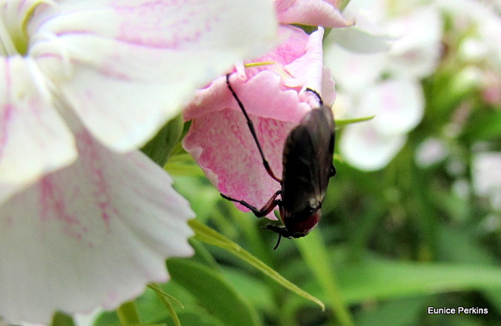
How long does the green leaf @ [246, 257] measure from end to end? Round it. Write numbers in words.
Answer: One centimetre
